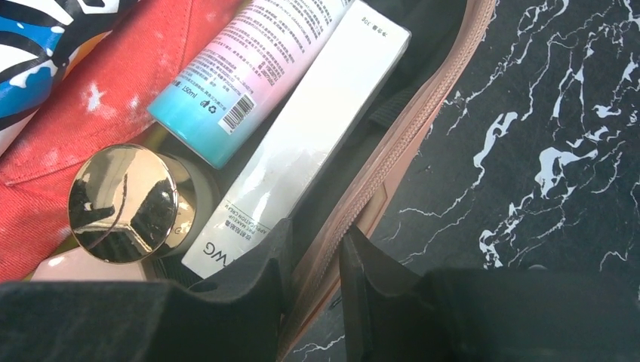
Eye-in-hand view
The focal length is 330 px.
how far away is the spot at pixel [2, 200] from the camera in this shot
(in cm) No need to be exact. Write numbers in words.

fifteen centimetres

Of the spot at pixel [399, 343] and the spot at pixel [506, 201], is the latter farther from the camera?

yep

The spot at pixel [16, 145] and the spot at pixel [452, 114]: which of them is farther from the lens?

the spot at pixel [452, 114]

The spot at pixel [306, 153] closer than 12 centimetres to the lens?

nope

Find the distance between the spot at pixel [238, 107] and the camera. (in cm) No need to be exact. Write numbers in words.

sixteen centimetres

